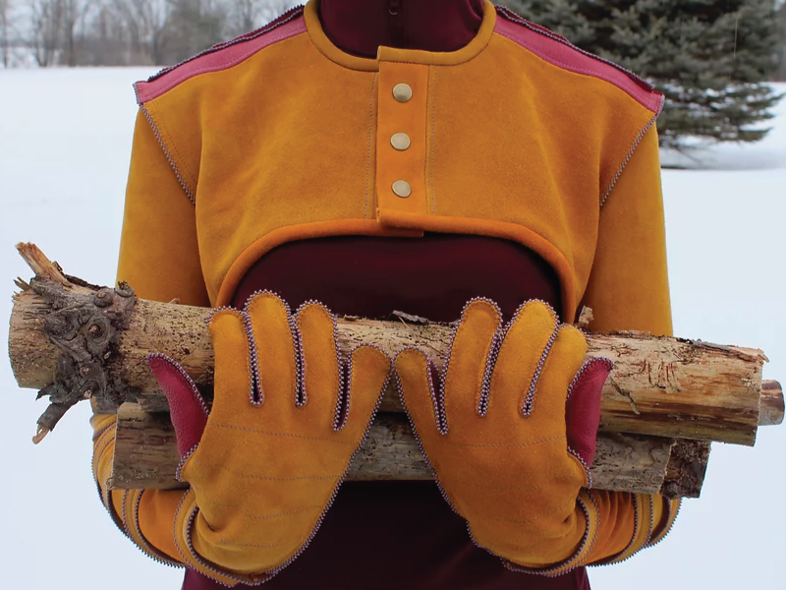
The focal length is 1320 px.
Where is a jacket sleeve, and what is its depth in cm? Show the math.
Location: (150, 278)
Endpoints: (139, 546), (142, 109)
Size in the image = √((142 - 139)² + (546 - 109)²) = 437 px
Real size ≈ 35.9 cm
Distance = focal length · real size / size in the image = 1320 · 35.9 / 437 = 108.4 cm
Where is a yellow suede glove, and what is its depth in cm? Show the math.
Location: (513, 433)
Endpoints: (479, 299), (546, 572)
Size in the image = √((546 - 479)² + (572 - 299)²) = 281 px
Real size ≈ 19.9 cm
Distance = focal length · real size / size in the image = 1320 · 19.9 / 281 = 93.5 cm
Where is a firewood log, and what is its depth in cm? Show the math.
Location: (127, 327)
Endpoints: (9, 345), (781, 416)
Size in the image = √((781 - 9)² + (416 - 345)²) = 775 px
Real size ≈ 57.2 cm
Distance = focal length · real size / size in the image = 1320 · 57.2 / 775 = 97.4 cm
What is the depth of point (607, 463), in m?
1.003
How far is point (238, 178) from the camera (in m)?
1.057
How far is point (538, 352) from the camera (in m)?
0.930
